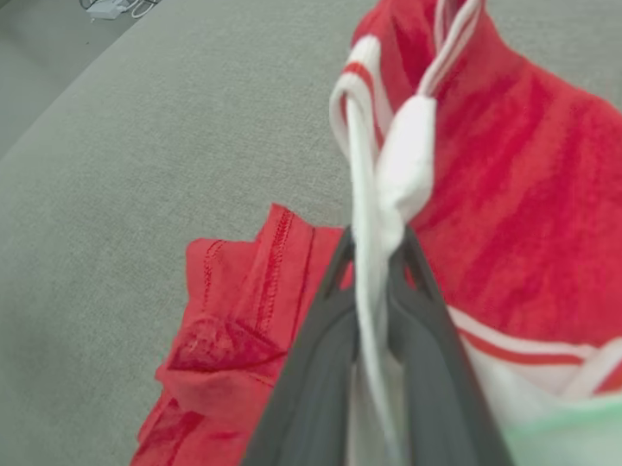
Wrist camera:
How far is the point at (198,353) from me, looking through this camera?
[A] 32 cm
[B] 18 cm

[B]

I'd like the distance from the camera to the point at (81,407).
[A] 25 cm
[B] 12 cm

[A]

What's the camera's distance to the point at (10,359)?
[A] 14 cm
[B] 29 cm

[B]

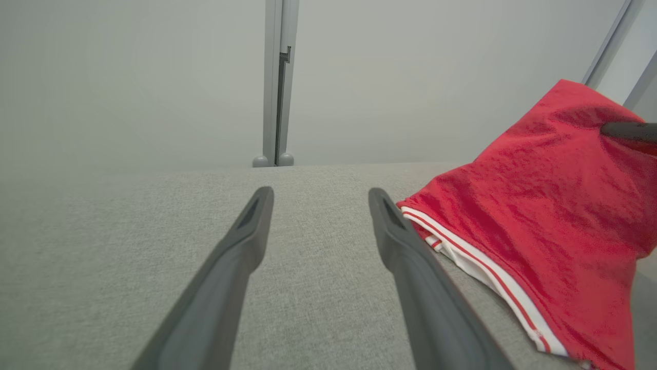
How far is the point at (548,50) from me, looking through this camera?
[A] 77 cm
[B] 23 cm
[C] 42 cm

[A]

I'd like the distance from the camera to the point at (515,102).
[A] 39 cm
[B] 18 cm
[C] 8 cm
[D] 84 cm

[D]

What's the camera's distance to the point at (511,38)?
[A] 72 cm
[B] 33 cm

[A]

